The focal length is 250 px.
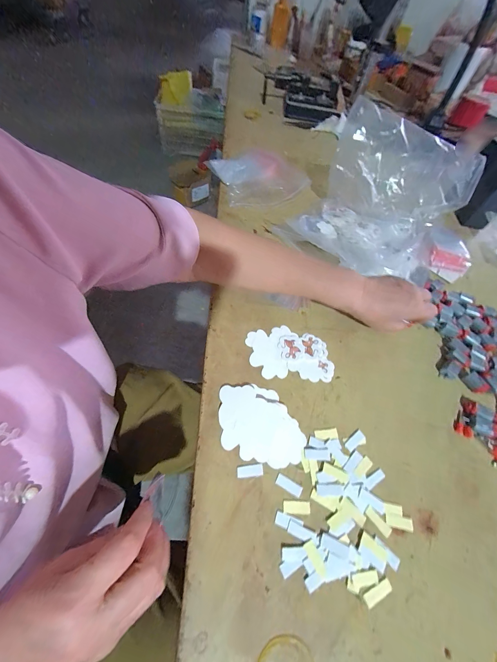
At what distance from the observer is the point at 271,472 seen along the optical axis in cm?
27.6

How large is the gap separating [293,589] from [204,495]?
0.113m

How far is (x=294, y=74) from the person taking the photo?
2.513 feet

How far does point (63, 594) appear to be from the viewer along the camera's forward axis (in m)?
0.168

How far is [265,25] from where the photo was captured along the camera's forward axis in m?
1.046

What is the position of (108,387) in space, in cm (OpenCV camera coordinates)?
(-20.0, 8.1, 35.8)

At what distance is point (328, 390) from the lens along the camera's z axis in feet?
1.093

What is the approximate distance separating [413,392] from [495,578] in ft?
0.619

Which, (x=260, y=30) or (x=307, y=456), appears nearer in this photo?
(x=307, y=456)

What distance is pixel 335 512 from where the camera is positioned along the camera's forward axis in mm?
260

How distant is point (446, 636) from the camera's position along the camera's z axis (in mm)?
221

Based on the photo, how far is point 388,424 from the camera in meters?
0.319

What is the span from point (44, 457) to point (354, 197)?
2.101 feet

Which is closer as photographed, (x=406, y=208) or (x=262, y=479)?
(x=262, y=479)

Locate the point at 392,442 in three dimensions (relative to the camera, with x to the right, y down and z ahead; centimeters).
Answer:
(17.7, 13.7, 30.7)

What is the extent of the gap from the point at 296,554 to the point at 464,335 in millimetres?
387

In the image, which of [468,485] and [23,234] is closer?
[23,234]

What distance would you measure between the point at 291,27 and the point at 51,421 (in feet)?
5.628

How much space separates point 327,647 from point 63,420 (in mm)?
321

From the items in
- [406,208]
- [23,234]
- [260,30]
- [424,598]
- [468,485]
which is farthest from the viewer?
[260,30]

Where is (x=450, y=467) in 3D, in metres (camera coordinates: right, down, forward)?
(0.238, 0.162, 0.296)

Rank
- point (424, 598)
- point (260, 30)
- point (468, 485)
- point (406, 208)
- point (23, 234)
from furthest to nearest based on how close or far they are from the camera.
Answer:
point (260, 30) > point (406, 208) > point (468, 485) > point (424, 598) > point (23, 234)

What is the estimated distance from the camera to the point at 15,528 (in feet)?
0.739
